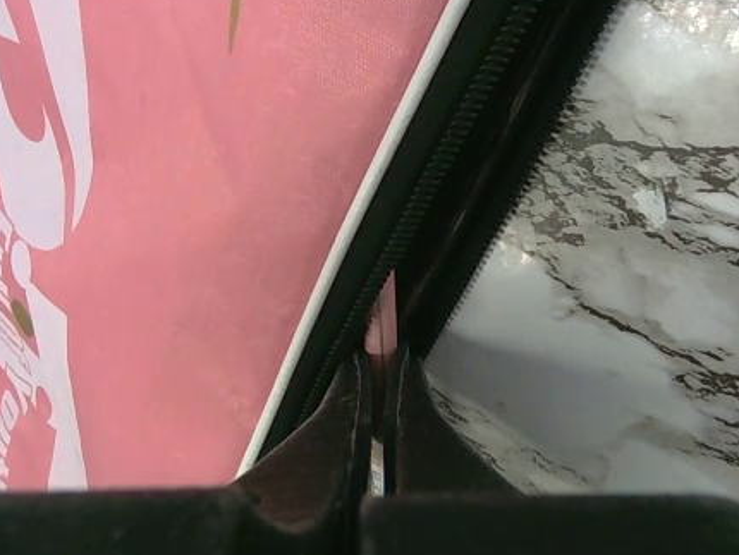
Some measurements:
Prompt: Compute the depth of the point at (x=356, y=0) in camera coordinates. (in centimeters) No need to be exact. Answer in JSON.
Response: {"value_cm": 13}

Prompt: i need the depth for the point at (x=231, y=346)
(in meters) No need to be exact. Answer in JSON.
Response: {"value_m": 0.17}

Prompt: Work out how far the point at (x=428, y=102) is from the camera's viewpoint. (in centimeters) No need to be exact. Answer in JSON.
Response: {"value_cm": 12}

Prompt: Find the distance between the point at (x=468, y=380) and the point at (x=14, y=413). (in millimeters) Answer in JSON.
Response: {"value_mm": 190}

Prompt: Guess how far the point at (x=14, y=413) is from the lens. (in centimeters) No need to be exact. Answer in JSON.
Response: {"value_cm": 26}

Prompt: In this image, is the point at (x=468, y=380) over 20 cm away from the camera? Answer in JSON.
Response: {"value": false}

